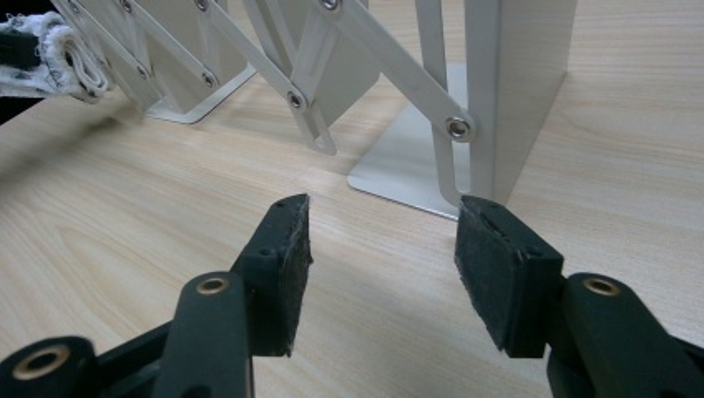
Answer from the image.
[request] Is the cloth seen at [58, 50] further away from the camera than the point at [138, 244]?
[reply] yep
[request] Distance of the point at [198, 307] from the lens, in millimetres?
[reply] 61 millimetres, roughly.
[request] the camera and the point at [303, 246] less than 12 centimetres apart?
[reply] yep
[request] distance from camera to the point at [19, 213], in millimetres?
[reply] That's 282 millimetres.
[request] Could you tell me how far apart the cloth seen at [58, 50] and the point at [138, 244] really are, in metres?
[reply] That's roughly 0.199 metres.
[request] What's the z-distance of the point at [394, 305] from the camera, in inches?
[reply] Maybe 5.9 inches.
